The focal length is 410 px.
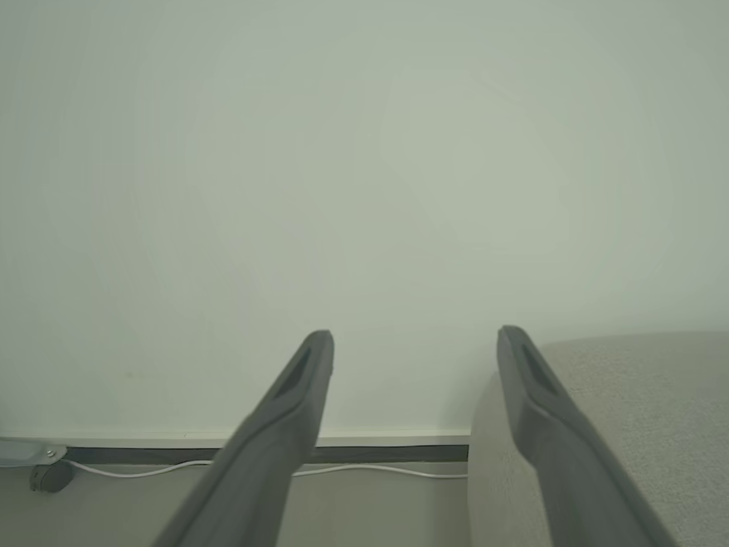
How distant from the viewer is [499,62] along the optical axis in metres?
0.47

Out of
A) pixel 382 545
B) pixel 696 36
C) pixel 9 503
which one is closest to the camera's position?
pixel 696 36

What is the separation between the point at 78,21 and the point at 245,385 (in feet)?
1.78

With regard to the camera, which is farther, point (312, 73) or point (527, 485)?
point (312, 73)

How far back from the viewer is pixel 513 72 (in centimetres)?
47.2

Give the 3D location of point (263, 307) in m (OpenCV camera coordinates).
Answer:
(-0.156, 0.053, 0.651)

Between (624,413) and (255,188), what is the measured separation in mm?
501

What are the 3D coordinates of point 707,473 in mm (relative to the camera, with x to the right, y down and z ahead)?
(237, 138, 246)

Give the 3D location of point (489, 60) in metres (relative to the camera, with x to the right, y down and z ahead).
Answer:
(0.142, -0.244, 0.471)

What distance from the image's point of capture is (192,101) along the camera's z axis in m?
0.54

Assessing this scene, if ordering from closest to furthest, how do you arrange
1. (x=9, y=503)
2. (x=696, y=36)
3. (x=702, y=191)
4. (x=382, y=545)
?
(x=696, y=36) → (x=702, y=191) → (x=382, y=545) → (x=9, y=503)

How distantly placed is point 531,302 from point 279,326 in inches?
15.44

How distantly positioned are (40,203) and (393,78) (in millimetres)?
524

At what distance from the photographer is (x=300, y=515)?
67.4 cm

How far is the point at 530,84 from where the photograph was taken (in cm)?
47.5

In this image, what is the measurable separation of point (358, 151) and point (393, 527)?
0.57 meters

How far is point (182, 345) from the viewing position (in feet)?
2.30

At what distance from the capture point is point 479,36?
0.46 metres

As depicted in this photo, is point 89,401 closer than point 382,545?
No

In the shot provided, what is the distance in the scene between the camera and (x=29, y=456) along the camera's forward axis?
2.601 ft

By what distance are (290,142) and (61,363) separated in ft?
1.91

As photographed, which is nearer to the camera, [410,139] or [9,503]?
[410,139]

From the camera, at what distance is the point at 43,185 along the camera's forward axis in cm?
61.0
